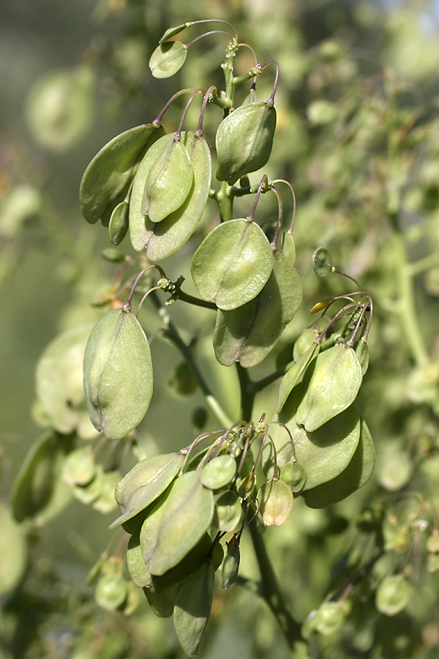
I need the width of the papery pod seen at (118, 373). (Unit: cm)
1.0 cm
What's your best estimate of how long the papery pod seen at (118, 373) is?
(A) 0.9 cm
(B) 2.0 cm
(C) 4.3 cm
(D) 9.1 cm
B
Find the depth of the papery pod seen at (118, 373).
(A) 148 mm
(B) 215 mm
A
